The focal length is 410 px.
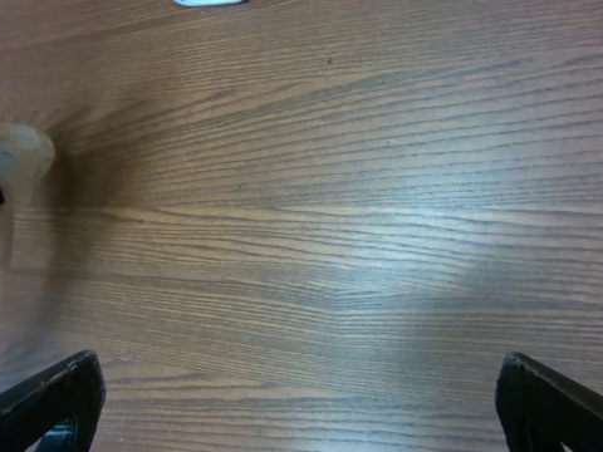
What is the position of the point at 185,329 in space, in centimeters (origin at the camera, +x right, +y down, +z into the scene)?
(-11.7, 10.4, 40.9)

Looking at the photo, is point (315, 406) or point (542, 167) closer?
point (542, 167)

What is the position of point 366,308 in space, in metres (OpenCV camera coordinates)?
(0.056, 0.071, 0.353)

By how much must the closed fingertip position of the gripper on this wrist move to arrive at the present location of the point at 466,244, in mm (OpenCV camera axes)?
(135, -20, 236)

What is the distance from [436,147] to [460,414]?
0.713ft

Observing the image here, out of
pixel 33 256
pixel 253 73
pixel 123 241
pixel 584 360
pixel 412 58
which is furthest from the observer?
pixel 33 256

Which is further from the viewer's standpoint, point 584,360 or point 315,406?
point 315,406

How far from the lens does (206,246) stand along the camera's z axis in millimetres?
407

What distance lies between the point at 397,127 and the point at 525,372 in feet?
0.976

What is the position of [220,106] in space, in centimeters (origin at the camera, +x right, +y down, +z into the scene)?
(-8.3, -12.2, 41.4)

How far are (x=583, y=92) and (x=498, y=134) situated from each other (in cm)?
6.7

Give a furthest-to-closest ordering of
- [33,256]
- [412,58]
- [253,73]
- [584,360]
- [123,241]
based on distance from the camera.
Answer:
[33,256], [123,241], [253,73], [412,58], [584,360]

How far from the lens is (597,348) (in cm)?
29.7

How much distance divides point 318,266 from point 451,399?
15.2 centimetres

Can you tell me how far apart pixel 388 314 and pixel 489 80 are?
0.691 ft

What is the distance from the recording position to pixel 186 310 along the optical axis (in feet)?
1.344

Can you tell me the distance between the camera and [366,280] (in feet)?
1.163

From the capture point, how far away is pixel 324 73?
381mm

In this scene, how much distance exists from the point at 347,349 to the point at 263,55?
0.291 meters

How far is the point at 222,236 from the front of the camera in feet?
1.321

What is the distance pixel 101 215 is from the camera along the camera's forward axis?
0.454 metres

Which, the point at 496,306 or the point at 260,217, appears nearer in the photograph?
the point at 496,306

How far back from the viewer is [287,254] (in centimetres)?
38.0

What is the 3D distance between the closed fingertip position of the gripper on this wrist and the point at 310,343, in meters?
0.280

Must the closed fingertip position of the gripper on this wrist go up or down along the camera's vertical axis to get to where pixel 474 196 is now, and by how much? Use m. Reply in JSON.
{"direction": "up", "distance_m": 0.058}

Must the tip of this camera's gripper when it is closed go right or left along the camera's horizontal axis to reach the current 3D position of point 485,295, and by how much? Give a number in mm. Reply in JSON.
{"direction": "right", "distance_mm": 147}

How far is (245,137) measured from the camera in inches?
15.83
